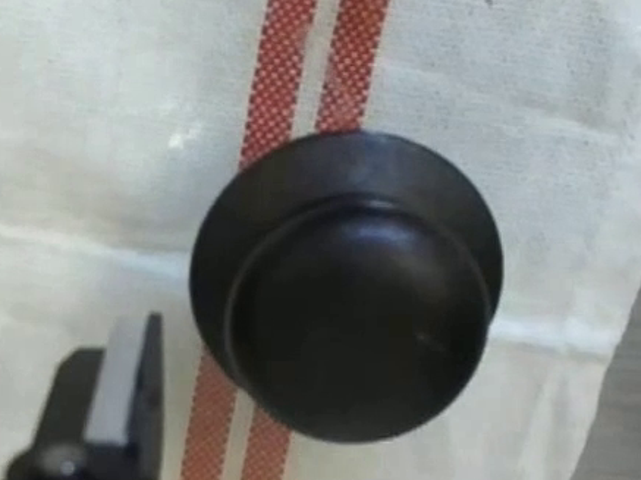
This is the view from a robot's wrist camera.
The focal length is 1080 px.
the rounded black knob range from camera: 18.2 centimeters
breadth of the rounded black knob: 5.6 centimeters
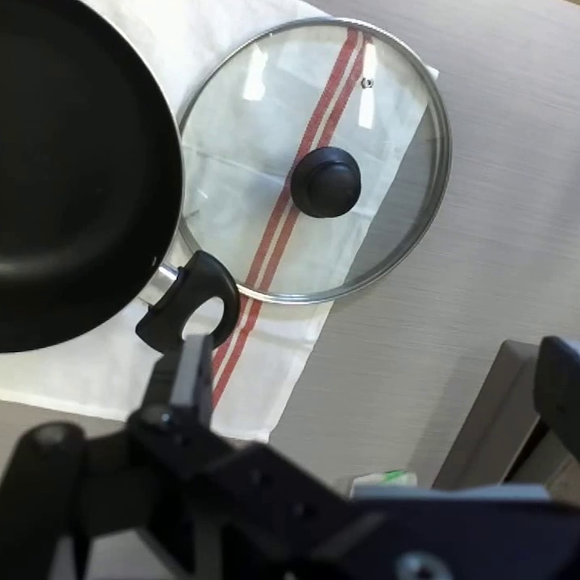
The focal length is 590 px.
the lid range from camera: 49.2 centimeters
